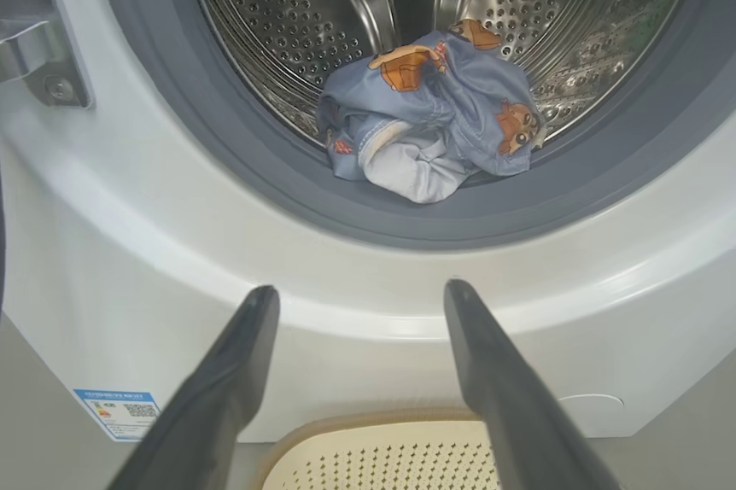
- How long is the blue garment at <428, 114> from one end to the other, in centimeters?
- 15.0 cm
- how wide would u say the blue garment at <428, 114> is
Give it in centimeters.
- 10.4 cm
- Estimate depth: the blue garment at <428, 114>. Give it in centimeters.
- 28.4 cm
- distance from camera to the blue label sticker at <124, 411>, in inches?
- 15.0 in
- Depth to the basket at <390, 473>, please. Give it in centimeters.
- 40.2 cm
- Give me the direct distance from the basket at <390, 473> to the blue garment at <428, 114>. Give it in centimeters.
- 33.9 cm
